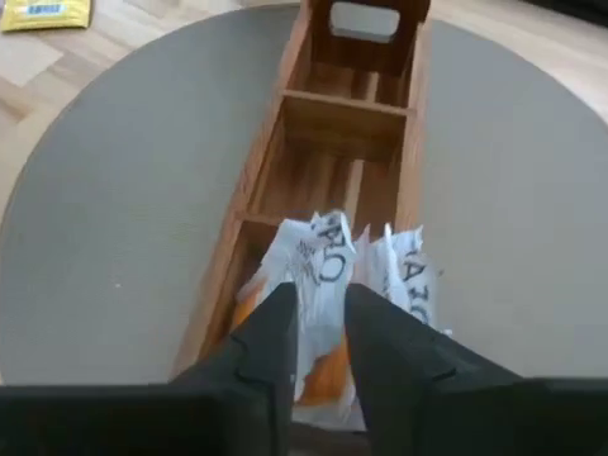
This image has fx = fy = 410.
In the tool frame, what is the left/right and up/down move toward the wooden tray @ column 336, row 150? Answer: right: 1.8 cm / up: 1.5 cm
